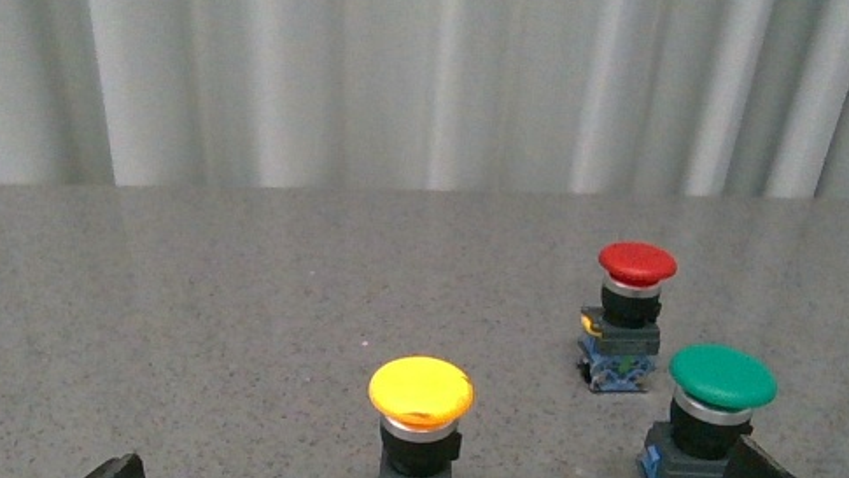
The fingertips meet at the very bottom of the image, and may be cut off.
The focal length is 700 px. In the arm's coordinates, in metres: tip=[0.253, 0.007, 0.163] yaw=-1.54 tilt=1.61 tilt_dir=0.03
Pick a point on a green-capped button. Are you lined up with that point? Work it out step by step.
Green-capped button: at (709, 438)
Spot straight below the gripper: below the image
Error right in the image ≈ 0.129 m
Error up in the image ≈ 0.137 m
Image right, in the arm's axes = (cos(yaw), sin(yaw)) = (cos(-1.54), sin(-1.54)) = (0.031, -1.000)
Image up, in the arm's axes = (-sin(yaw), cos(yaw)) = (1.000, 0.031)
Move = error right × image right + error up × image up = 0.129 × (0.031, -1.000) + 0.137 × (1.000, 0.031) = (0.141, -0.125) m
New position = tip + move = (0.253, 0.007) + (0.141, -0.125) = (0.394, -0.118) m
Length of the move = √(0.141² + (-0.125)²) = 0.188 m
Lined up (within 0.02 m)? 0.188 ≥ 0.02, so no
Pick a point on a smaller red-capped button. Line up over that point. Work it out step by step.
Smaller red-capped button: at (627, 314)
Spot straight below the gripper: below the image
Error right in the image ≈ 0.135 m
Error up in the image ≈ 0.244 m
Image right, in the arm's axes = (cos(yaw), sin(yaw)) = (cos(-1.54), sin(-1.54)) = (0.031, -1.000)
Image up, in the arm's axes = (-sin(yaw), cos(yaw)) = (1.000, 0.031)
Move = error right × image right + error up × image up = 0.135 × (0.031, -1.000) + 0.244 × (1.000, 0.031) = (0.248, -0.127) m
New position = tip + move = (0.253, 0.007) + (0.248, -0.127) = (0.501, -0.120) m
Length of the move = √(0.248² + (-0.127)²) = 0.279 m
Lined up before the move (within 0.02 m)? 0.279 ≥ 0.02, so no
